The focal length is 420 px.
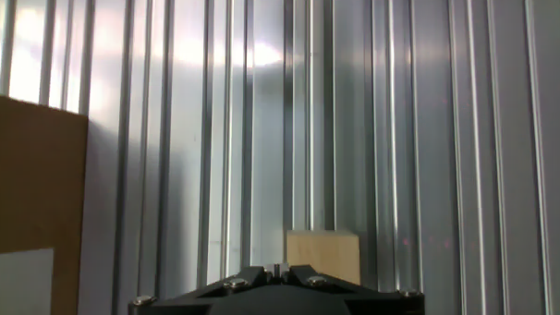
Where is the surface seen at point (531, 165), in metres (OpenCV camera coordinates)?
(0.233, 0.008, 0.386)

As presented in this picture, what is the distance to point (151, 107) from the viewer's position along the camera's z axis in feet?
1.314

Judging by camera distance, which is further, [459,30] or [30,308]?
[459,30]

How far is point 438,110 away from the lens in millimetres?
395

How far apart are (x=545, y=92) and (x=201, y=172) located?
1.089ft

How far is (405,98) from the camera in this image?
1.303 feet

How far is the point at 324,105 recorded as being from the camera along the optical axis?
1.307 feet

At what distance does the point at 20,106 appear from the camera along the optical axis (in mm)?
361

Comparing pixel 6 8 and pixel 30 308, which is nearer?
pixel 30 308

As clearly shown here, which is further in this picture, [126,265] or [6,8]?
[6,8]

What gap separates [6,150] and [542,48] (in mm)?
489

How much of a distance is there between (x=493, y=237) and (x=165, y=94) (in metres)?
0.332

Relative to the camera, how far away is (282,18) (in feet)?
1.340

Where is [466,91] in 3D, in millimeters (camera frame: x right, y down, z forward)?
(177, -62, 397)

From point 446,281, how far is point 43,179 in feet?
1.227

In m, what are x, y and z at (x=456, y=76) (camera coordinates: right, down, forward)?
(0.169, -0.078, 0.398)

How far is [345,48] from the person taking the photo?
40.4 cm

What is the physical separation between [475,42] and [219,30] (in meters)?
0.247

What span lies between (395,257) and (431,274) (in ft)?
0.114

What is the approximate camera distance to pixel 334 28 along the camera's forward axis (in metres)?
0.406

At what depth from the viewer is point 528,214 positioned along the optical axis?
38.2 cm
